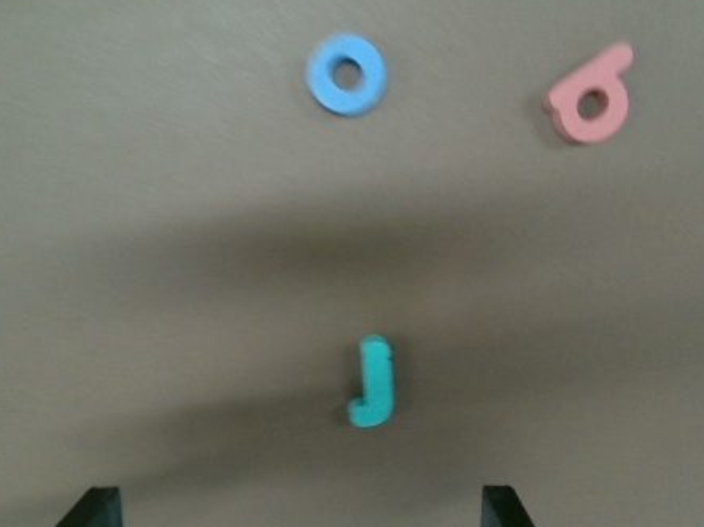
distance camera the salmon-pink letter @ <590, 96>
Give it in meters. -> 0.22 m.
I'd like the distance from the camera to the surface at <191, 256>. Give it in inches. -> 8 in.
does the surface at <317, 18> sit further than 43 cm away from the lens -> No.
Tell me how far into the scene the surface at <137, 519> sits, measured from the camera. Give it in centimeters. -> 23 cm.
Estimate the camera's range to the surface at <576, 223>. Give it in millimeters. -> 227 mm.
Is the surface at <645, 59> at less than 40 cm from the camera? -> Yes.
